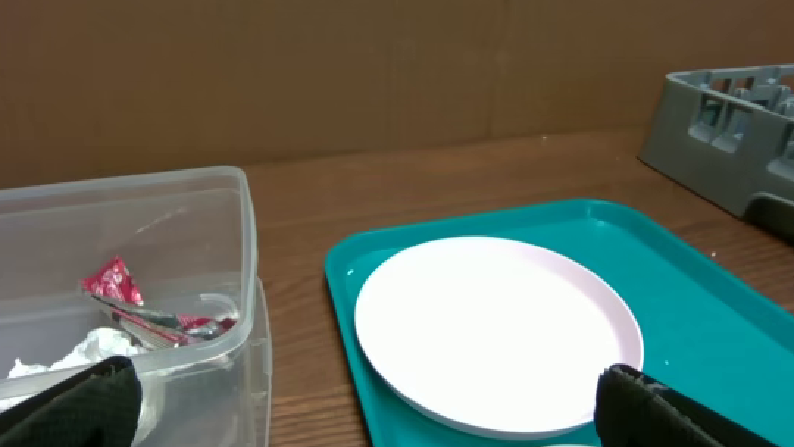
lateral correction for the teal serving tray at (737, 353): right
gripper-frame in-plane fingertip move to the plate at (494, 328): 9 centimeters right, 15 centimeters down
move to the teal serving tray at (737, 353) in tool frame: 25 centimeters right, 15 centimeters down, 17 centimeters forward
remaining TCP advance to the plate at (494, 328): 20 centimeters
